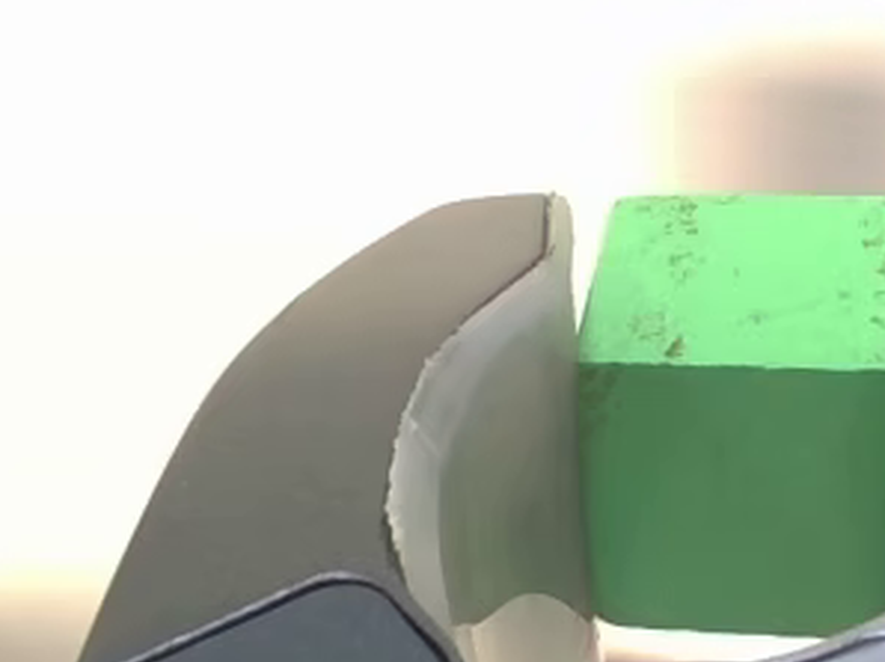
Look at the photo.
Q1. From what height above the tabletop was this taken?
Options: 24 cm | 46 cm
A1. 24 cm

